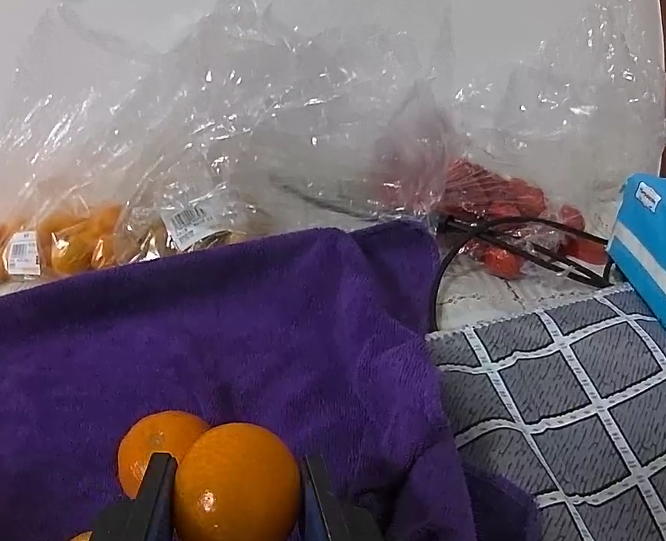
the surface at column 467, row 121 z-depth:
348 millimeters
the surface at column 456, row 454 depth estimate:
133 millimeters
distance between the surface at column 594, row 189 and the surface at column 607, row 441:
235 millimeters
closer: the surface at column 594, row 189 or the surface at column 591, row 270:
the surface at column 591, row 270
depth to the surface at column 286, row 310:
247 millimeters
